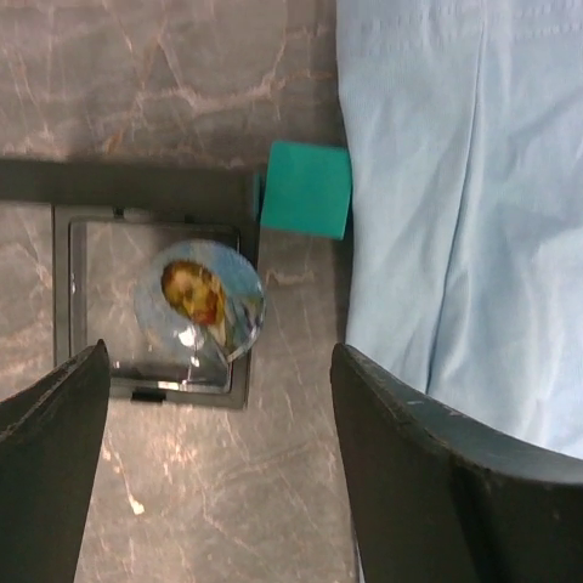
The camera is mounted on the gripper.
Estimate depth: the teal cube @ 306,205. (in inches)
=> 6 in.
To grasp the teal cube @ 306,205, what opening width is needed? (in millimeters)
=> 24 mm.
